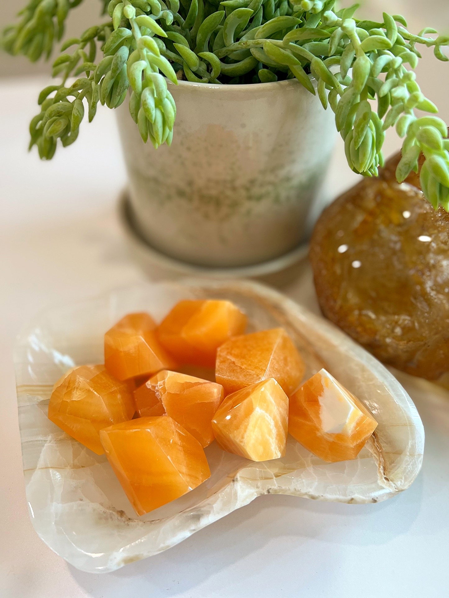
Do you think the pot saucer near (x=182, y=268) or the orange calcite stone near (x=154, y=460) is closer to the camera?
orange calcite stone
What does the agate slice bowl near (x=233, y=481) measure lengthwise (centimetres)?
19.2
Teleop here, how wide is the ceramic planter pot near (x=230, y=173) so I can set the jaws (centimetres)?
12.8
